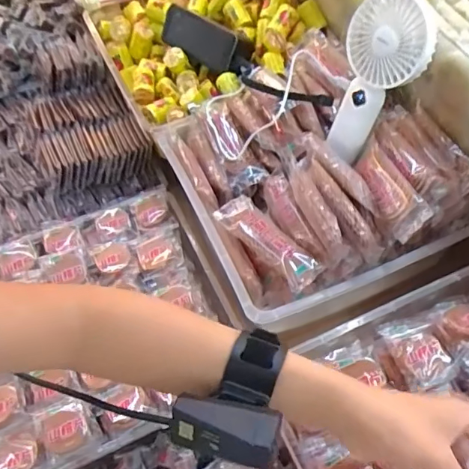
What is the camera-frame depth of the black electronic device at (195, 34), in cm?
66.6
